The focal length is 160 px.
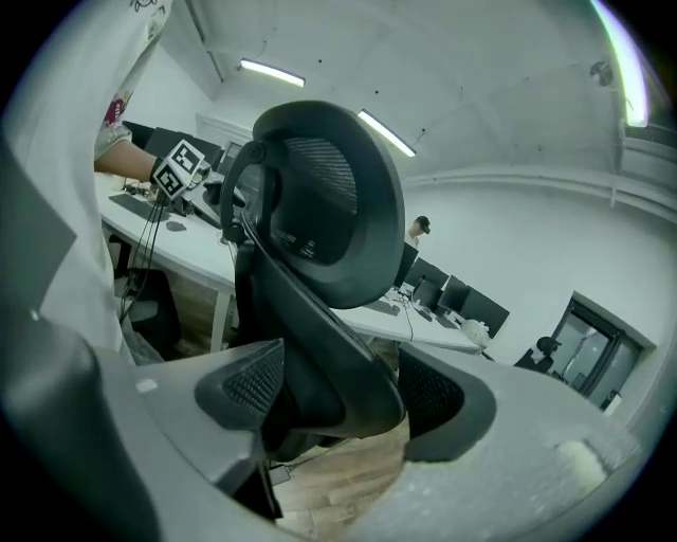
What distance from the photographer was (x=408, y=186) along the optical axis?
11.471 feet

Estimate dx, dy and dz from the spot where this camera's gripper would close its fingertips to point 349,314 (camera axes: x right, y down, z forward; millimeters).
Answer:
(52, 164, 588)

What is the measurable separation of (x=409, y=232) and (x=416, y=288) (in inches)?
31.74

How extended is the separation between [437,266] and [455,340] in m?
1.664

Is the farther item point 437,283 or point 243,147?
point 437,283

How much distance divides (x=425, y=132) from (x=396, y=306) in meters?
2.939

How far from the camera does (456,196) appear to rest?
2371mm

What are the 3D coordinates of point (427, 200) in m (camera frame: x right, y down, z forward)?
(1.877, -1.399, 3.001)

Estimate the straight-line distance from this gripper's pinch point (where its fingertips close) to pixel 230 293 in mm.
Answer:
538

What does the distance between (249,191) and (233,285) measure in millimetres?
758

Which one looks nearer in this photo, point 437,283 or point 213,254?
point 213,254

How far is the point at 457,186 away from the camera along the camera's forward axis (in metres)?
2.380

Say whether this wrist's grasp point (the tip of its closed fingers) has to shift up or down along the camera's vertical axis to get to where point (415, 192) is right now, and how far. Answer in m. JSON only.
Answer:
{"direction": "up", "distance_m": 1.831}

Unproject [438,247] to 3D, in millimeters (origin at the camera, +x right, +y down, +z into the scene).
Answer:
(1722, -335, 2511)

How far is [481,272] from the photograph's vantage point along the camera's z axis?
1.729m

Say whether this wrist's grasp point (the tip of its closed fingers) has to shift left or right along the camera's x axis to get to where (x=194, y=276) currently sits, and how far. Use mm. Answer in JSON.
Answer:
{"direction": "left", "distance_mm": 488}

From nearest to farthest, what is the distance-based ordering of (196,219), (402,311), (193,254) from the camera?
(193,254) → (196,219) → (402,311)

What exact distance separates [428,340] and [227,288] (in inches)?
42.22

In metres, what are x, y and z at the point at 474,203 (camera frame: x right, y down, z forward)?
(2.178, -1.012, 2.027)

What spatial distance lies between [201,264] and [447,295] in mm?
1818

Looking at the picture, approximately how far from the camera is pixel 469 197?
2134 millimetres

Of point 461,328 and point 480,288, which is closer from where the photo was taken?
point 461,328

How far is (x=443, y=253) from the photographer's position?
93.90 inches

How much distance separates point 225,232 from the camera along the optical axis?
0.159 metres

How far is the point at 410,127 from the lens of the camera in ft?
6.973

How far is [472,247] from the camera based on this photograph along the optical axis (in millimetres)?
1951

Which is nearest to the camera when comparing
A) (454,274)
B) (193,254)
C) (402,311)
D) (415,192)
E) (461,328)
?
(193,254)
